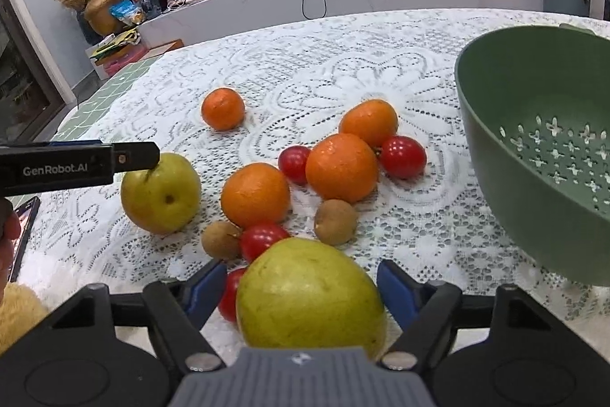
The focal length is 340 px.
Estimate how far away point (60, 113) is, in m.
2.138
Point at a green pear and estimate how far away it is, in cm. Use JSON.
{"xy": [303, 295], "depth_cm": 11.1}
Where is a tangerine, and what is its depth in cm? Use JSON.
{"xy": [343, 168], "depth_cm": 20.1}
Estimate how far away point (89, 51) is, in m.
2.097
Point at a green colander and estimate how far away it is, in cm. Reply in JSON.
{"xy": [564, 110], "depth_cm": 20.6}
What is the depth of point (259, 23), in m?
1.694
